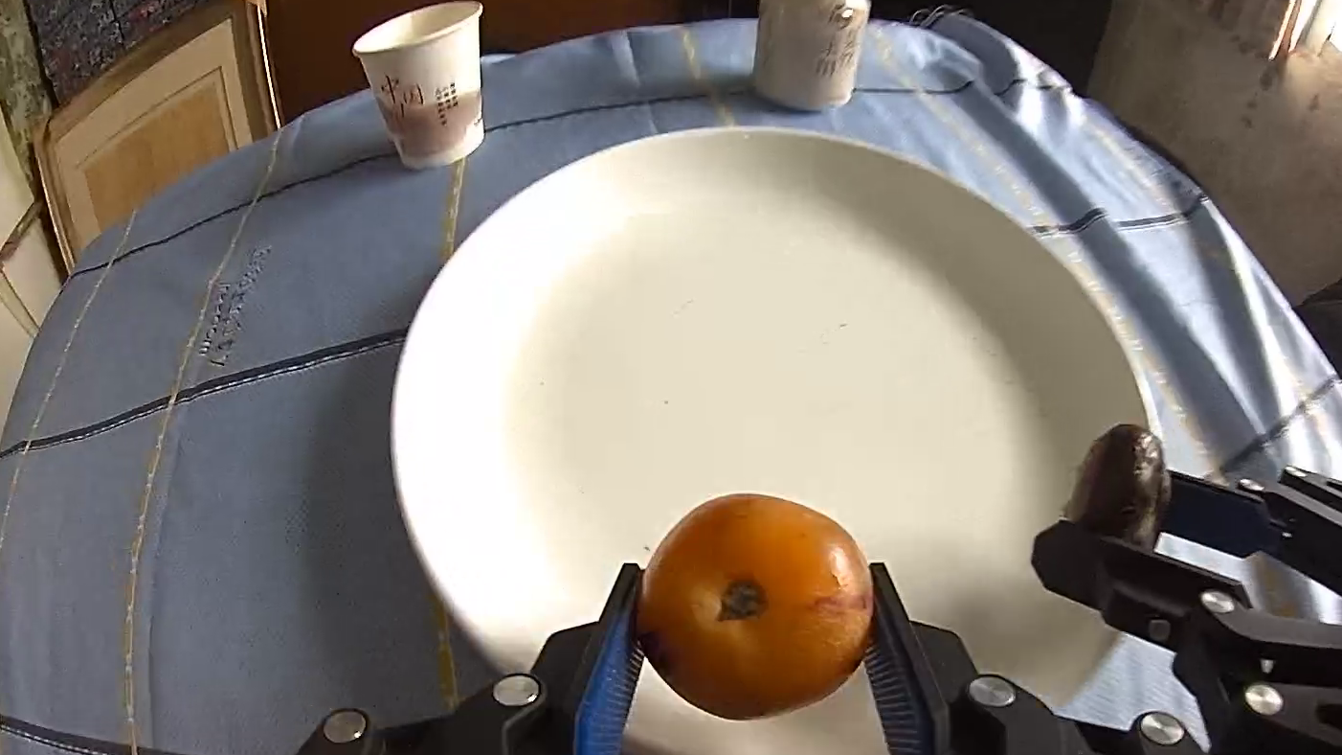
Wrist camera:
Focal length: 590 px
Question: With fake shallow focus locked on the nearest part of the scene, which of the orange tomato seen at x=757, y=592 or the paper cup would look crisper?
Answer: the orange tomato

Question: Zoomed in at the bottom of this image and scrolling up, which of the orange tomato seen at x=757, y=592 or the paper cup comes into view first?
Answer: the orange tomato

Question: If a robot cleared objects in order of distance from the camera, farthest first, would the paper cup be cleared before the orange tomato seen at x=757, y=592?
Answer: yes

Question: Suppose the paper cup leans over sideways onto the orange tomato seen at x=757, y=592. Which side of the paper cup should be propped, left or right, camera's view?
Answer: right

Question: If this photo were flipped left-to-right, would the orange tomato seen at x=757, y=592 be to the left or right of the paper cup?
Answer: left

